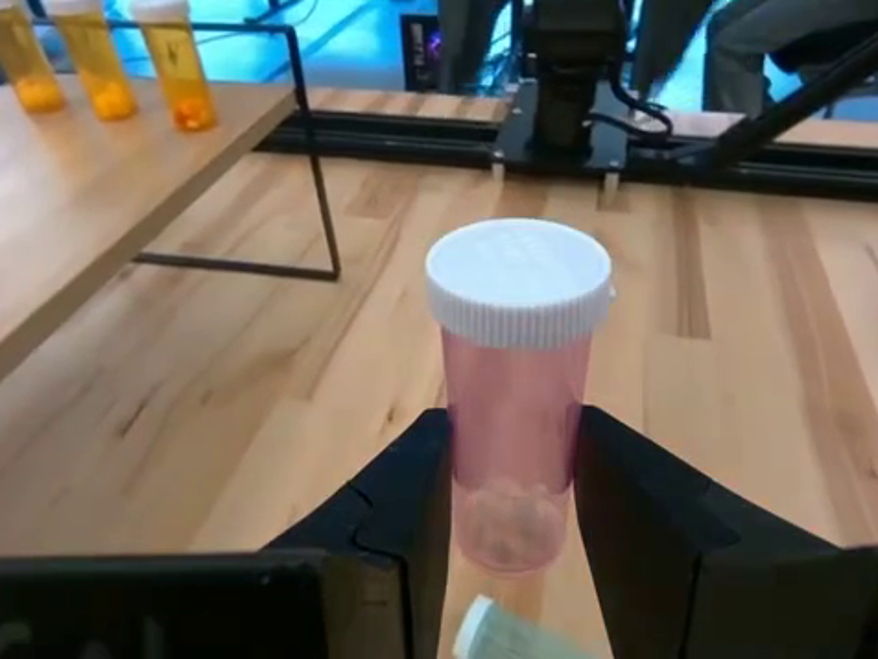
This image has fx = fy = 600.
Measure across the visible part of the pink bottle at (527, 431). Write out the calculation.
Real size ≈ 6.3 cm
Endpoints: (515, 220), (536, 569)
Apparent size = √((536 − 515)² + (569 − 220)²) = 350 px
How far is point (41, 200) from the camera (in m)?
0.269
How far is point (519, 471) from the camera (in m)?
0.099
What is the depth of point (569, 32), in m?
0.492
